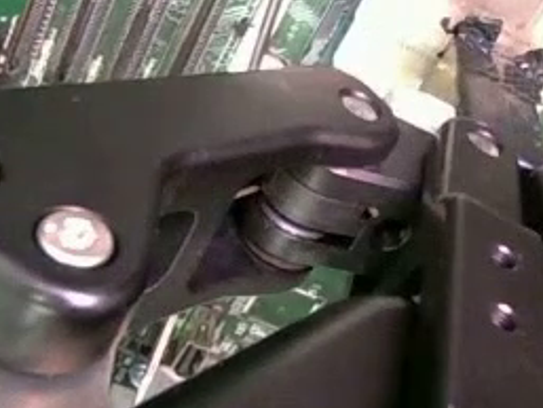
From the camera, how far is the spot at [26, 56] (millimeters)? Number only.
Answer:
176
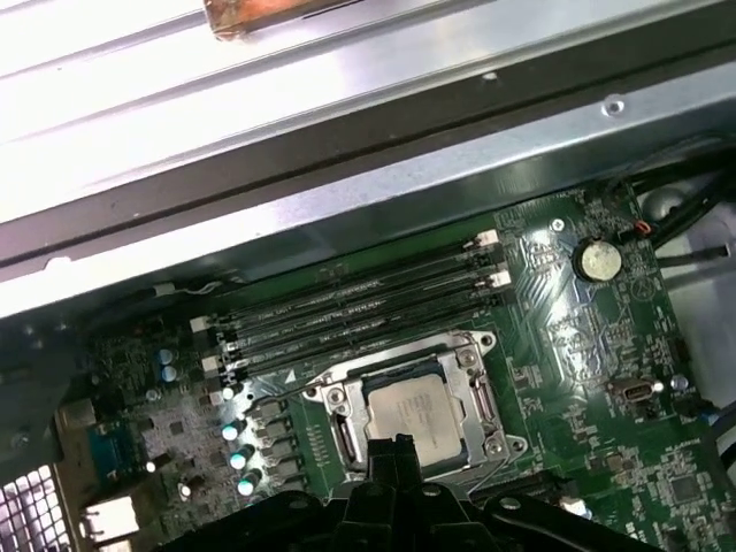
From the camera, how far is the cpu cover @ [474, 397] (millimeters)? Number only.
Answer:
228
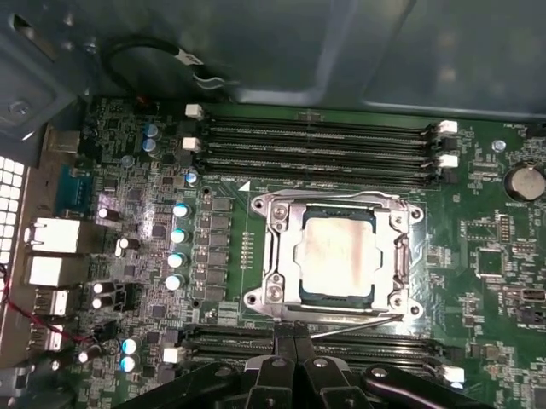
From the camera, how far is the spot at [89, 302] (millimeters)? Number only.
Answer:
193
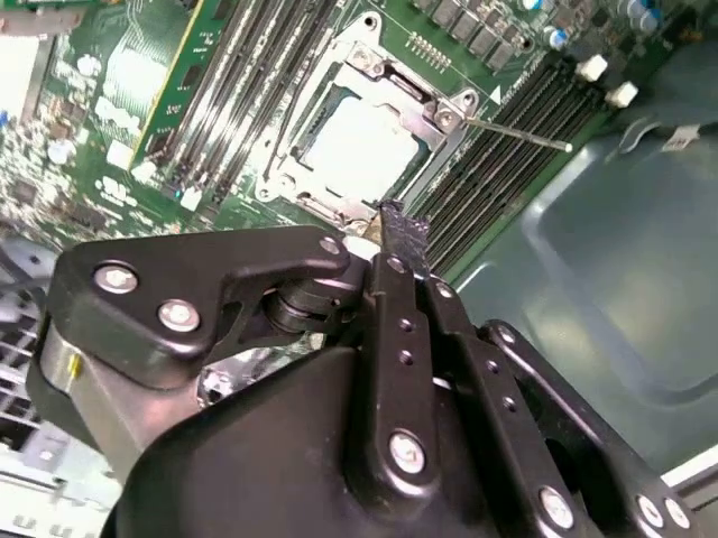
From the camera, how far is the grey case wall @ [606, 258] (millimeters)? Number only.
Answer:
181
